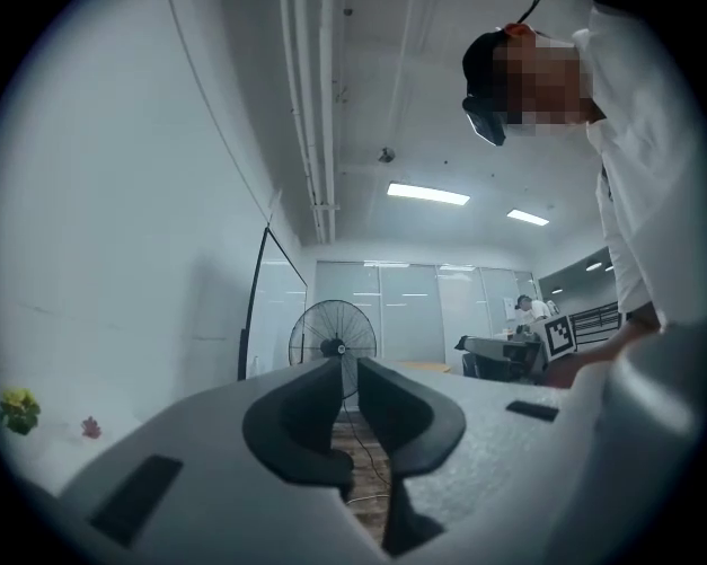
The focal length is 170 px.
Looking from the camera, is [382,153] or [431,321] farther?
[431,321]

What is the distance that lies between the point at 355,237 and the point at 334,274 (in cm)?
84.9

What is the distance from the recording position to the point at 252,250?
1276 mm

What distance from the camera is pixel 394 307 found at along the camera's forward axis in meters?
2.788

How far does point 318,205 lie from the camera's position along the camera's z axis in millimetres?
2075

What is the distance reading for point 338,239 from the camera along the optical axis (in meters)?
3.116

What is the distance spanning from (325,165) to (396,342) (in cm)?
261.2

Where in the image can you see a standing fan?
[332,346]

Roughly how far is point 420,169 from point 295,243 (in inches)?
98.25

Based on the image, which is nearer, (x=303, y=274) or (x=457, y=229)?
(x=303, y=274)

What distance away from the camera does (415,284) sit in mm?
2937

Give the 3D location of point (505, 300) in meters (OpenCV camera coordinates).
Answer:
(3.257, 0.417, 2.966)

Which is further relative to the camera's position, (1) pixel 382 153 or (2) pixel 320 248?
(2) pixel 320 248

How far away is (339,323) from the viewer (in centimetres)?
141.4

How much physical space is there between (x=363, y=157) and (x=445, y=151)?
1.375 m

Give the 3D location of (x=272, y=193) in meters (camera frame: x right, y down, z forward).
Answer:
(-0.868, -0.954, 1.581)

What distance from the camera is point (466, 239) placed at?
10.898 feet

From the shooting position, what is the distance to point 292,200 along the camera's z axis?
2270 millimetres
